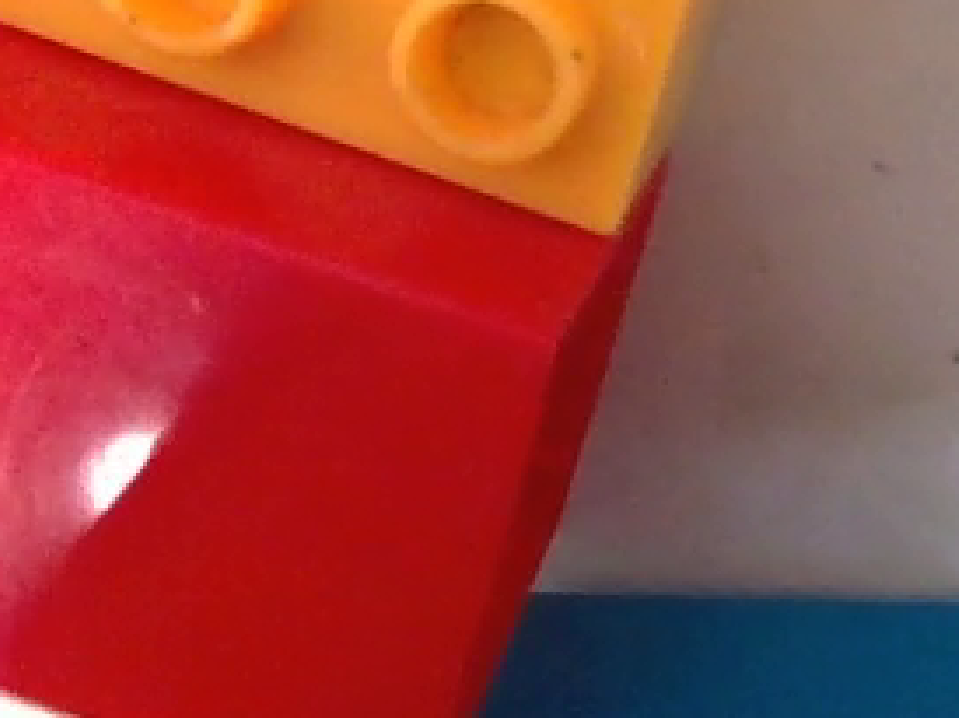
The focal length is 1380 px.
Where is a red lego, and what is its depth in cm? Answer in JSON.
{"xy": [166, 418], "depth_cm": 6.6}
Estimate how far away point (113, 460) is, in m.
0.067
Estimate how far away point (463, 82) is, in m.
0.069
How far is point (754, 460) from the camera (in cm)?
9.7
